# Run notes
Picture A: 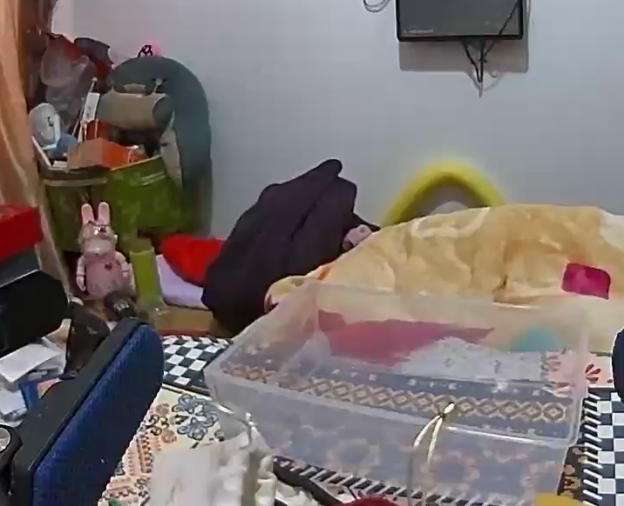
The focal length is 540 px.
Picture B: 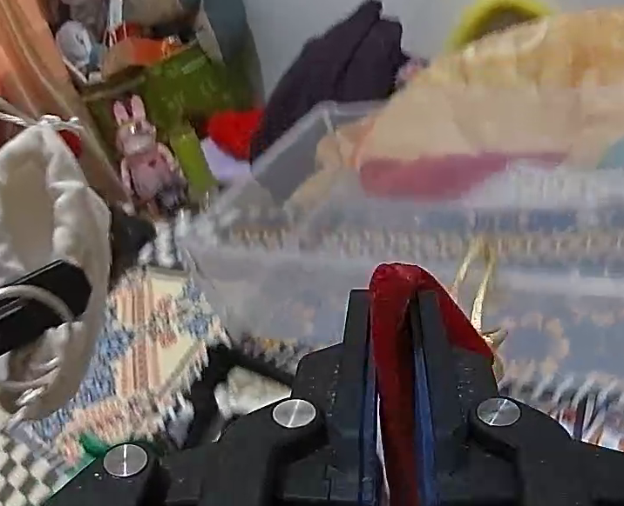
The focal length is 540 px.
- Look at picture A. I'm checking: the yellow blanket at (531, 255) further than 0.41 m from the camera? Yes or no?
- Yes.
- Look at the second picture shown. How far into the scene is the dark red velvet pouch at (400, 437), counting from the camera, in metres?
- Around 0.10 m.
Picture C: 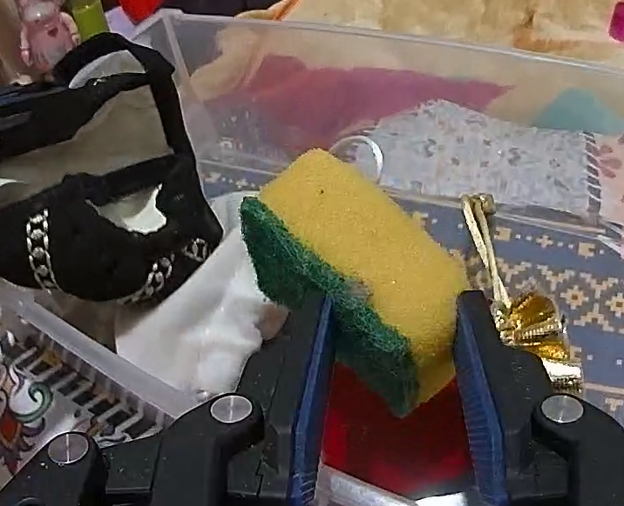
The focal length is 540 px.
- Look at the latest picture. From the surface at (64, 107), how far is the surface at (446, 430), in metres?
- Around 0.17 m.
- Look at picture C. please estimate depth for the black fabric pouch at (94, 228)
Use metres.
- Around 0.15 m.
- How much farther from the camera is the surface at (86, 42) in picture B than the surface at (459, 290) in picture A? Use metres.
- 0.92 m.
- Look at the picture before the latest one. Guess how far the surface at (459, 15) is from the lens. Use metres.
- Around 1.50 m.
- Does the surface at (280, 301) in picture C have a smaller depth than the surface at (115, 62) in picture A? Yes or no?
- Yes.
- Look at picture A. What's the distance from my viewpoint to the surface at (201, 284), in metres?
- Around 1.32 m.
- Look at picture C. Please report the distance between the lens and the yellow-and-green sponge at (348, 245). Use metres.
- Around 0.12 m.
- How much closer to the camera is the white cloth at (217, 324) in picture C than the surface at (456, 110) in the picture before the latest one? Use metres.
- 0.16 m.
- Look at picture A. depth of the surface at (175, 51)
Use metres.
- Around 1.98 m.
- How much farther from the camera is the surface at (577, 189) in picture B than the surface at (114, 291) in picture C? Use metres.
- 0.15 m.
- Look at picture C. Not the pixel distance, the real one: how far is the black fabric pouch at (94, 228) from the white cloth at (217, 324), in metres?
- Around 0.05 m.
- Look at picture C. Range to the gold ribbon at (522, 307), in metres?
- Around 0.15 m.
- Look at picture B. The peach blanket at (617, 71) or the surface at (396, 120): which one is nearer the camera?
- The surface at (396, 120).
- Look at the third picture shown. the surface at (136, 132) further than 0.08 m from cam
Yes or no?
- Yes.
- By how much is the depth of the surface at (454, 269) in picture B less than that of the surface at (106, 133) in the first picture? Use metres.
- 1.67 m.
